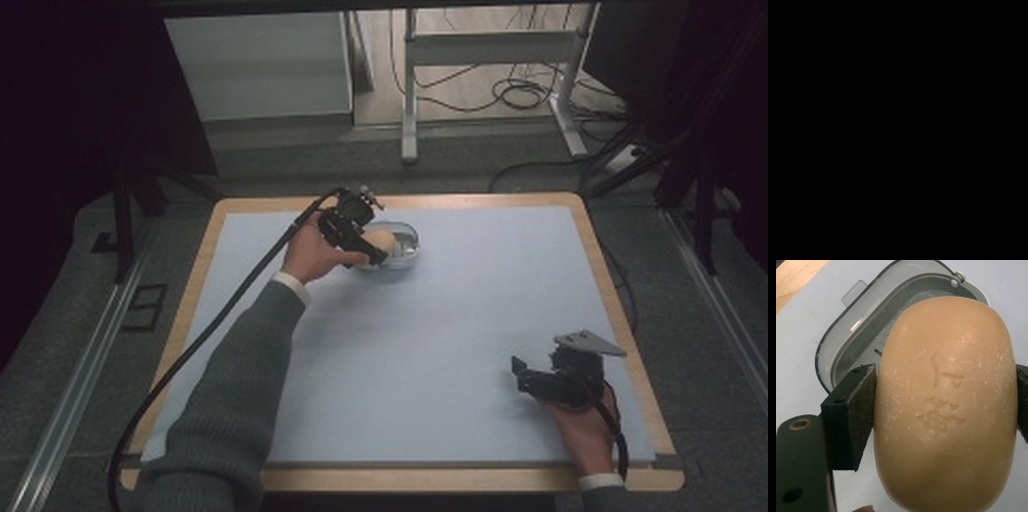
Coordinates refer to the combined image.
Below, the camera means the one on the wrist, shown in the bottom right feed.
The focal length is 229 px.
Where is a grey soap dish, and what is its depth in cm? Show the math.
Location: (848, 339)
Edge pixels: (817, 351), (955, 274)
Span in pixels = sqrt((955 - 817)^2 + (351 - 274)^2) = 158 px
Physical span ≈ 11.7 cm
Depth = focal length * physical span / span in pixels = 229 * 11.7 / 158 = 17.0 cm
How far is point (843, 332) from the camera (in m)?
0.169
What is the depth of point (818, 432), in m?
0.067
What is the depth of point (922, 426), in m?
0.076
